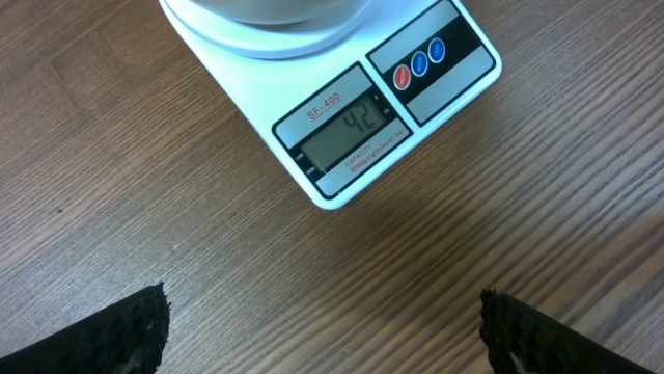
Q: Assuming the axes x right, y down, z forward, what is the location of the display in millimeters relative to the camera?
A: 11, -36, 201
